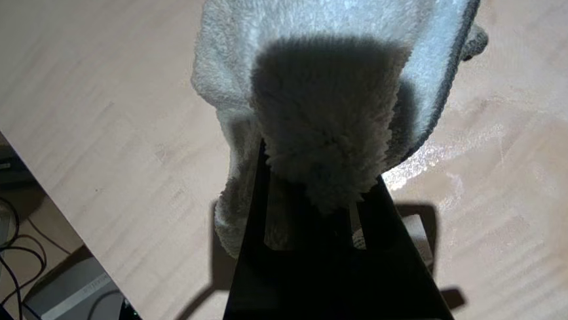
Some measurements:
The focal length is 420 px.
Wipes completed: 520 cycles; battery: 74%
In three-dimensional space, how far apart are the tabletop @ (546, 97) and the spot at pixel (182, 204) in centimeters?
Approximately 19.8 centimetres.
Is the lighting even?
No, there are bright areas and strong dark shadows.
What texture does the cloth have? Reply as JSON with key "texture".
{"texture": "fluffy"}
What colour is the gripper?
Black.
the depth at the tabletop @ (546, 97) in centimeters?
Approximately 21.0 centimetres.
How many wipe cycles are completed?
520 wipe cycles have been completed.
